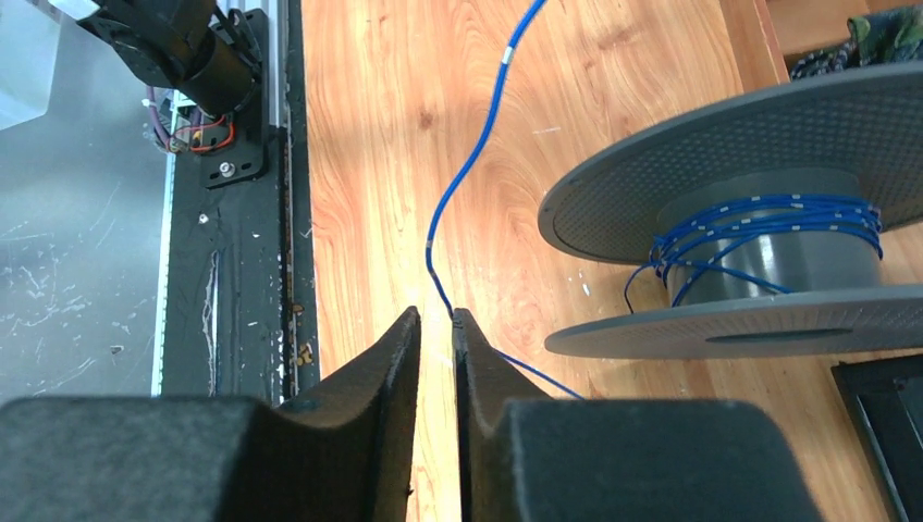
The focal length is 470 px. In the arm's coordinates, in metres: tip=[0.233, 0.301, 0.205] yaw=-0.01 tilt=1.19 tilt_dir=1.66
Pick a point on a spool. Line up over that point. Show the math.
Spool: at (819, 135)
Where the gripper would land: (514, 369)
Offset right in the image ≈ 0.128 m
Offset up in the image ≈ 0.062 m
Image right, in the arm's axes = (cos(yaw), sin(yaw)) = (cos(-0.01), sin(-0.01)) = (1.000, -0.010)
Image up, in the arm's axes = (-sin(yaw), cos(yaw)) = (0.010, 1.000)
Move = offset right · image right + offset up · image up = 0.128 · (1.000, -0.010) + 0.062 · (0.010, 1.000) = (0.129, 0.061) m
Goal = tip + move = (0.233, 0.301) + (0.129, 0.061) = (0.362, 0.362) m
Length of the move = √(0.129² + 0.061²) = 0.143 m
Lined up before the move (within 0.02 m)? 0.143 ≥ 0.02, so no
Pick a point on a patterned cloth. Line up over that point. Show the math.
Patterned cloth: at (886, 33)
Where the gripper would land: (514, 369)
Offset right in the image ≈ 0.225 m
Offset up in the image ≈ 0.175 m
Image right, in the arm's axes = (cos(yaw), sin(yaw)) = (cos(-0.01), sin(-0.01)) = (1.000, -0.010)
Image up, in the arm's axes = (-sin(yaw), cos(yaw)) = (0.010, 1.000)
Move = offset right · image right + offset up · image up = 0.225 · (1.000, -0.010) + 0.175 · (0.010, 1.000) = (0.227, 0.173) m
Goal = tip + move = (0.233, 0.301) + (0.227, 0.173) = (0.460, 0.474) m
Length of the move = √(0.227² + 0.173²) = 0.285 m
Lined up before the move (within 0.02 m)? 0.285 ≥ 0.02, so no
